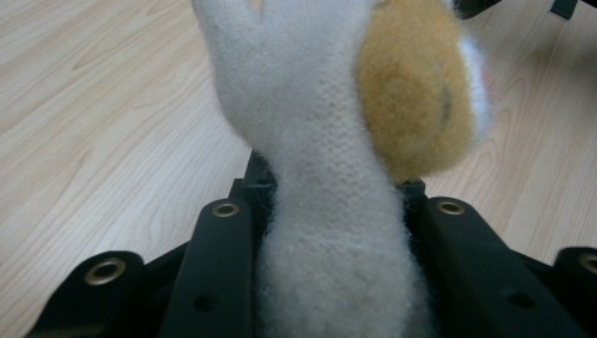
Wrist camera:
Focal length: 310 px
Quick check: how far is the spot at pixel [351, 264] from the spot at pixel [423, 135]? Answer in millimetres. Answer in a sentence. My estimate is 33 millimetres.
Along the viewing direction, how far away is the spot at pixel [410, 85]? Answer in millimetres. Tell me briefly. Depth: 65 millimetres.
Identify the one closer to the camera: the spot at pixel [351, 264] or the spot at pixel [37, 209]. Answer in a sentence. The spot at pixel [351, 264] is closer to the camera.
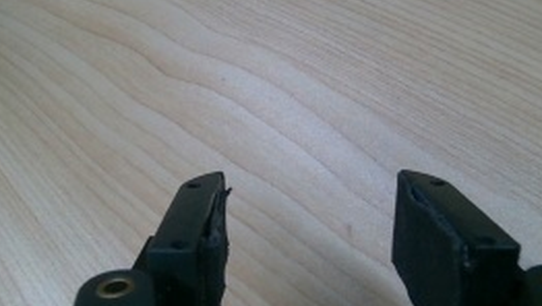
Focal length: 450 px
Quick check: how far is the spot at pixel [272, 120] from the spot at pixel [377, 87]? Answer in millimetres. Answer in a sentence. My estimate is 39 millimetres.
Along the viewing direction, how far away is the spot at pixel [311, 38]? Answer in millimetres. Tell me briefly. Depth: 175 millimetres.
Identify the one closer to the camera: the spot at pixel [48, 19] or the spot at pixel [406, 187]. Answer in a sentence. The spot at pixel [406, 187] is closer to the camera.
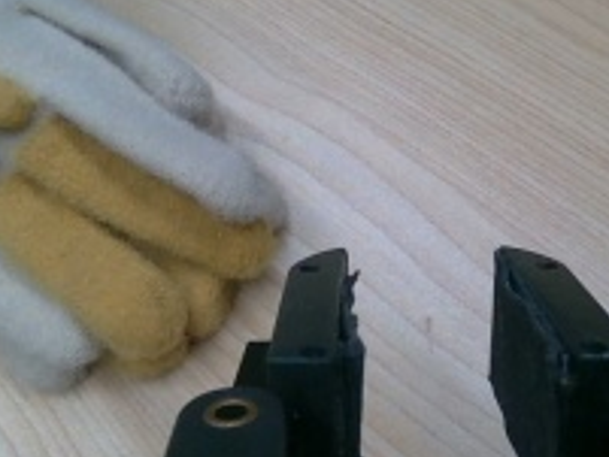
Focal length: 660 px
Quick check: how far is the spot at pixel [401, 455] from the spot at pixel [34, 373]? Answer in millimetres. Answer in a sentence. My estimate is 94 millimetres.
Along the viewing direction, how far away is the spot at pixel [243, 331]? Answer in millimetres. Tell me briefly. Depth: 177 millimetres.
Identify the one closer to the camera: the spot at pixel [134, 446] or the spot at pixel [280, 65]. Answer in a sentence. The spot at pixel [134, 446] is closer to the camera.
